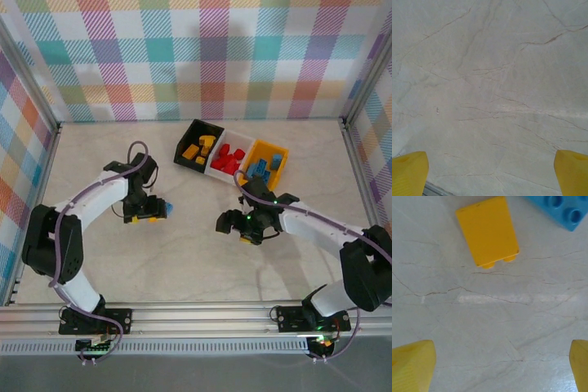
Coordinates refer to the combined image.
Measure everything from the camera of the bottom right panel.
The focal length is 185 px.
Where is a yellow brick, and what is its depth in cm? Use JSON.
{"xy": [488, 230], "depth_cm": 11.6}
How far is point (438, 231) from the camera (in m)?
0.127
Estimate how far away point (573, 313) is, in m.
0.171
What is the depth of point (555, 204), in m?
0.109
